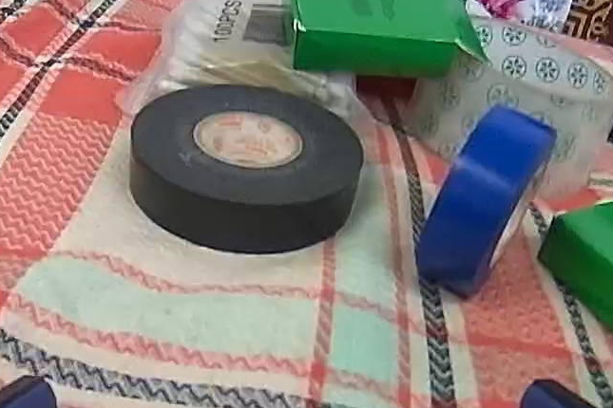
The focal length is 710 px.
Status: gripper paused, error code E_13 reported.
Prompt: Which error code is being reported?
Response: The error code being reported is E_13.

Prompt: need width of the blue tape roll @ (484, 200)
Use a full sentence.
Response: Edge to edge, the blue tape roll @ (484, 200) spans 21 millimeters.

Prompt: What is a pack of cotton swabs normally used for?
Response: Cotton swabs are normally used for cleaning small areas or dabbing on things like ointment or makeup.

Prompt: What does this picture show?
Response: Rolls of tape, green boxes and a clear pack of cotton swabs sit on a patterned cloth with red, cream, pale green and black in it.

